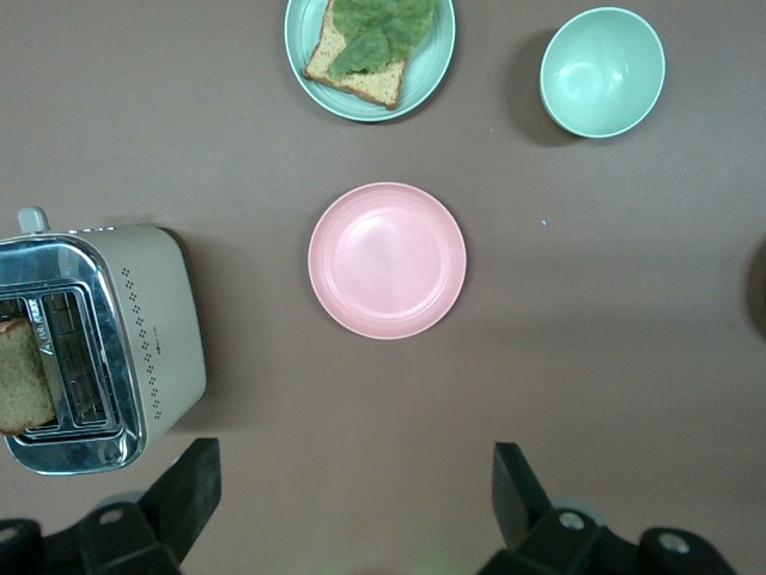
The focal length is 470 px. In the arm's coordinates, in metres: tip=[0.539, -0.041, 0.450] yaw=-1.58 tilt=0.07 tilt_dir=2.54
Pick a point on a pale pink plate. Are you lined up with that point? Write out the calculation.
Pale pink plate: at (388, 259)
Going straight down, the gripper lands at: (393, 289)
Gap right in the image: about -0.005 m
Gap up in the image: about 0.039 m
Image right, in the arm's axes = (cos(yaw), sin(yaw)) = (cos(-1.58), sin(-1.58)) = (-0.009, -1.000)
Image up, in the arm's axes = (-sin(yaw), cos(yaw)) = (1.000, -0.009)
Move = gap right * image right + gap up * image up = -0.005 * (-0.009, -1.000) + 0.039 * (1.000, -0.009) = (0.039, 0.005) m
Goal = tip + move = (0.539, -0.041) + (0.039, 0.005) = (0.578, -0.036) m
Distance to move = sqrt(0.039^2 + 0.005^2) = 0.039 m
Lined up (within 0.02 m)? 0.039 >= 0.02, so no
